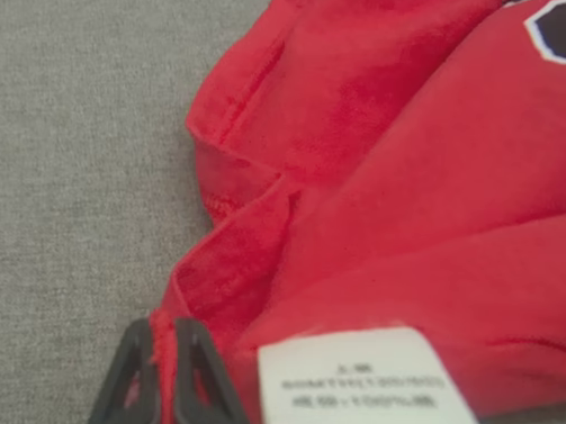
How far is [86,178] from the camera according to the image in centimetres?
17.0

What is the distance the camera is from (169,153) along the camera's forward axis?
0.18m

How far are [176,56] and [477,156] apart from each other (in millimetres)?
120

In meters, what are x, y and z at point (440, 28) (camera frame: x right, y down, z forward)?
(0.051, -0.061, 0.207)

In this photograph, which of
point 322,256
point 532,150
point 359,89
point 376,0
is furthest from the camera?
point 376,0

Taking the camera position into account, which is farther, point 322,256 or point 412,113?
point 412,113

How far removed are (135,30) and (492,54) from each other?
0.13 meters

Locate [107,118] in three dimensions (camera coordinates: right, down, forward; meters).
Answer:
(-0.060, -0.033, 0.189)

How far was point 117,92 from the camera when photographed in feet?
0.66

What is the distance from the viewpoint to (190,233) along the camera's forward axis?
0.16m

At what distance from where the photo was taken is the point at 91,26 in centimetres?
22.6

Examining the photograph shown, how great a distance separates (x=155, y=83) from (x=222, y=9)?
0.06 metres

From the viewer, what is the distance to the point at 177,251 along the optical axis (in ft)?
0.52

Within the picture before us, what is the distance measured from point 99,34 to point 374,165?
13.3 centimetres

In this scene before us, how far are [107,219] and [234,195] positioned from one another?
0.04 meters

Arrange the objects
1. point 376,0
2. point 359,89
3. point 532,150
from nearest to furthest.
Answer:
point 532,150 → point 359,89 → point 376,0

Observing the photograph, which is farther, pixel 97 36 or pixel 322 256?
pixel 97 36

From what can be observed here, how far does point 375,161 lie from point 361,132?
3.1cm

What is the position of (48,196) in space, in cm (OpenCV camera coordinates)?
(-7.1, -0.6, 16.2)

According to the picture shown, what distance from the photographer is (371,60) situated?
0.20 metres

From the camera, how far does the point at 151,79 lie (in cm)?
20.8

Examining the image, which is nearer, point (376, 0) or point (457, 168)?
point (457, 168)

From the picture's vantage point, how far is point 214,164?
16.4 cm
